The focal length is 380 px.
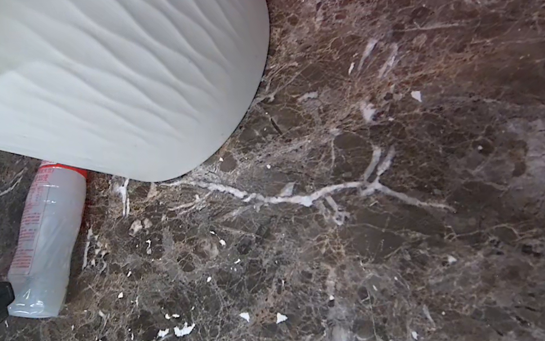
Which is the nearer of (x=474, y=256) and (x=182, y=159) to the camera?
(x=474, y=256)

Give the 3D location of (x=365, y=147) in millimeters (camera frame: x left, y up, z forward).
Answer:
(-61, 14, 267)

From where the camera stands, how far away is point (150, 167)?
0.964 ft

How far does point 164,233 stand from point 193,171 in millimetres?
58

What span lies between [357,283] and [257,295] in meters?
0.073

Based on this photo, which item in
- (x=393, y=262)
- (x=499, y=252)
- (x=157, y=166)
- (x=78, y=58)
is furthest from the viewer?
(x=157, y=166)

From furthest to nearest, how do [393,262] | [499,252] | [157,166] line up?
[157,166]
[393,262]
[499,252]

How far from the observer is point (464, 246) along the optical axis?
0.755 feet

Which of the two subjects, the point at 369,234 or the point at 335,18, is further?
the point at 335,18

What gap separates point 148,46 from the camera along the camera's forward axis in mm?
209

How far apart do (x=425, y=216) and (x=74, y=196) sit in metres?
0.308

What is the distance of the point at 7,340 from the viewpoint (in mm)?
395

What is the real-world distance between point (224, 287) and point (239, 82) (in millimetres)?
147

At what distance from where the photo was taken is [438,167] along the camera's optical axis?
245 mm

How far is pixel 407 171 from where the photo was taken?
25.2 centimetres

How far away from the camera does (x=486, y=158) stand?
23.5 centimetres

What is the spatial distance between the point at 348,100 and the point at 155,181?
0.606 feet

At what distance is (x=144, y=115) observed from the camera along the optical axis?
0.239 meters

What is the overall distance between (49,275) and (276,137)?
0.754 feet

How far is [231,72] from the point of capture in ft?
0.913

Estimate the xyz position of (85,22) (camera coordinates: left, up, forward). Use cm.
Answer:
(9.1, 6.7, 17.4)

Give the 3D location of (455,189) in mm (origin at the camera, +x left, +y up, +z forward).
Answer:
(-105, -10, 238)
